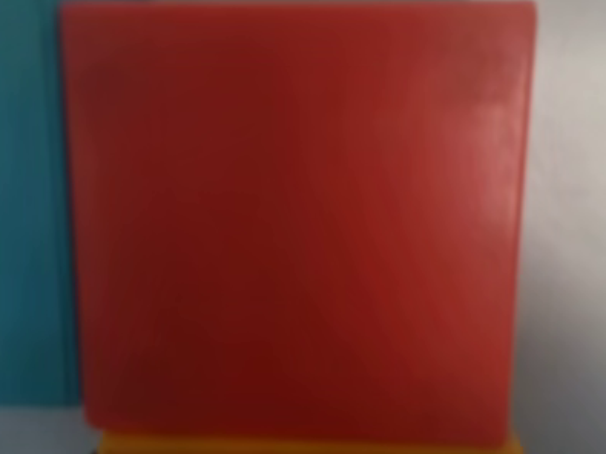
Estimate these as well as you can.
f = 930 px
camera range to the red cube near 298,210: 0.087m
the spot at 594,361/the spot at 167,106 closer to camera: The spot at 167,106
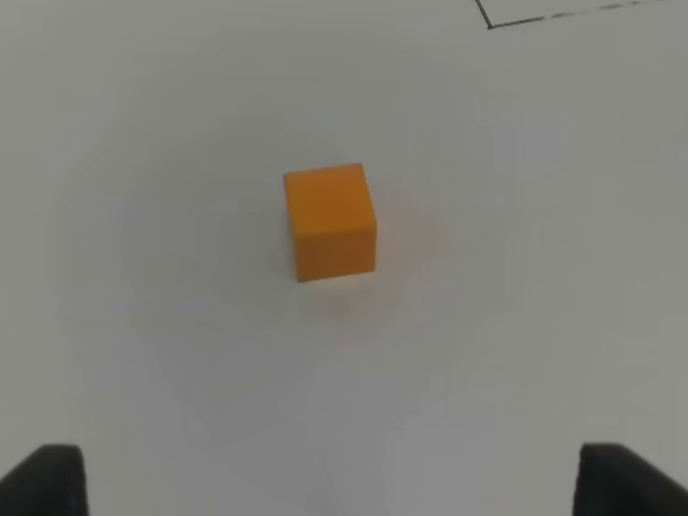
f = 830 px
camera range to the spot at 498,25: 0.519m
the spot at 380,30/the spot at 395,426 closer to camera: The spot at 395,426
